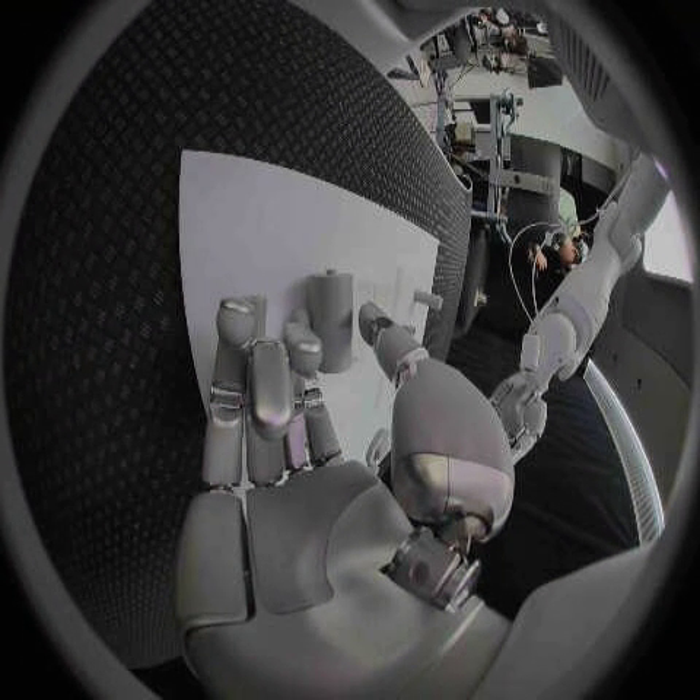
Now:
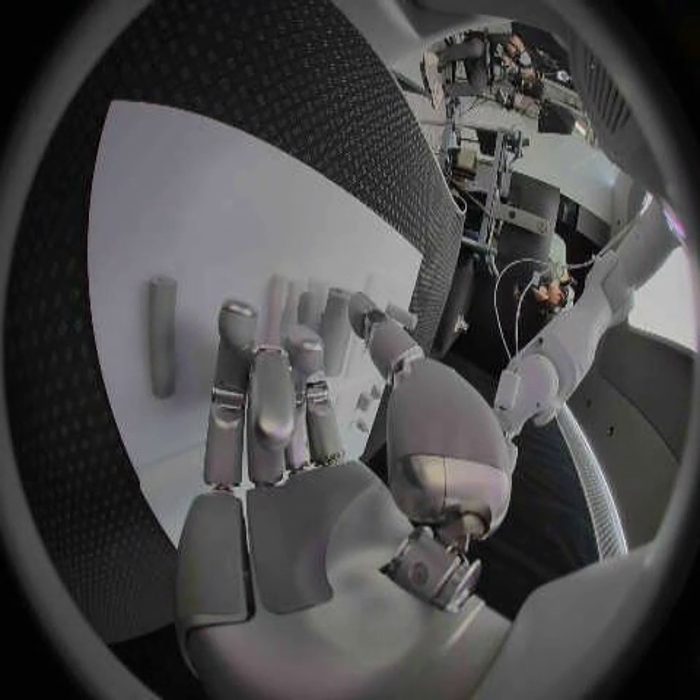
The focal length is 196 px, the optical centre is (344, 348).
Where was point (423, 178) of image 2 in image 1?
[426, 165]
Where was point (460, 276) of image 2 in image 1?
[473, 249]
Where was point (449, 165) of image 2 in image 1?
[448, 142]
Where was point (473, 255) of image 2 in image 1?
[484, 227]
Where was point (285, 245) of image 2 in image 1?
[326, 253]
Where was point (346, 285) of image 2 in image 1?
[375, 278]
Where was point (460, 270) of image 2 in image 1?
[473, 243]
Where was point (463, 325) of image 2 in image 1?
[481, 298]
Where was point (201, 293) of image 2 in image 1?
[266, 303]
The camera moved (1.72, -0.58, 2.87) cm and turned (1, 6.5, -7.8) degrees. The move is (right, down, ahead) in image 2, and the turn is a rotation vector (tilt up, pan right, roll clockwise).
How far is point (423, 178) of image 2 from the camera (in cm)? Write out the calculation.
Same point in image 1: (426, 165)
Lens distortion: too large to triangulate
Depth by eye ≈ 24.1 cm
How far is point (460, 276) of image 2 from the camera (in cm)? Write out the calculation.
Same point in image 1: (473, 249)
Lens distortion: too large to triangulate
Depth by eye ≈ 119.1 cm
